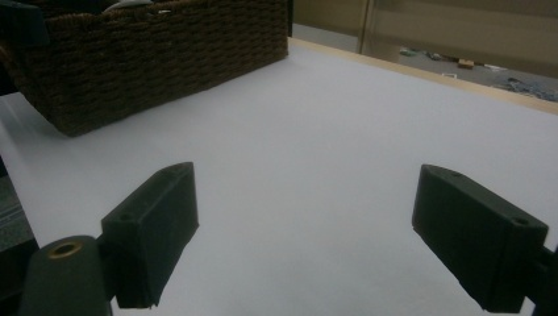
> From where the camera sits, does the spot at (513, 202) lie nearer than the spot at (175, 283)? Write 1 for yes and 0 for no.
0
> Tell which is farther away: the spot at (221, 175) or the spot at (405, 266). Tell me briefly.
It would be the spot at (221, 175).
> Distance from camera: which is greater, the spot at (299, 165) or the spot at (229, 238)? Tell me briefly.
The spot at (299, 165) is more distant.
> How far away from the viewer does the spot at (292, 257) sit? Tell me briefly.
Somewhere near 20.5 cm.
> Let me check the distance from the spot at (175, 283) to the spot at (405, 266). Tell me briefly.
Around 15.7 cm, point to point.
